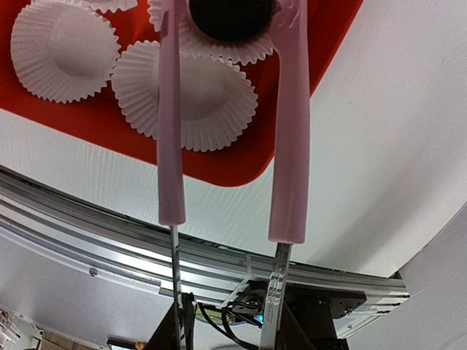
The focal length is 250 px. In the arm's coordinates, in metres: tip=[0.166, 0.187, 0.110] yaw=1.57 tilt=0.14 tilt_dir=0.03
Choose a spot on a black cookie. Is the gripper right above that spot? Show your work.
Black cookie: pixel (232, 14)
Where the gripper would land: (224, 157)
Gap right in the picture: about 0.006 m
Gap up in the picture: about 0.101 m
Picture right, in the arm's axes = (cos(yaw), sin(yaw)) = (cos(1.57), sin(1.57)) = (0.001, 1.000)
Picture up, in the arm's axes = (-sin(yaw), cos(yaw)) = (-1.000, 0.001)
Move = gap right * picture right + gap up * picture up = 0.006 * (0.001, 1.000) + 0.101 * (-1.000, 0.001) = (-0.101, 0.006) m
Goal = tip + move = (0.166, 0.187) + (-0.101, 0.006) = (0.065, 0.193) m
Distance to move = sqrt((-0.101)^2 + 0.006^2) = 0.101 m
Lined up (within 0.02 m)? 0.101 >= 0.02, so no
